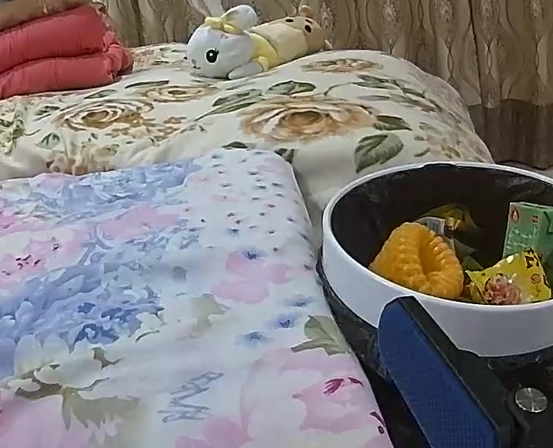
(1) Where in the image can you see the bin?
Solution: (467, 318)
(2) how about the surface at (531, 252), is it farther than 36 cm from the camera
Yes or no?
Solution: no
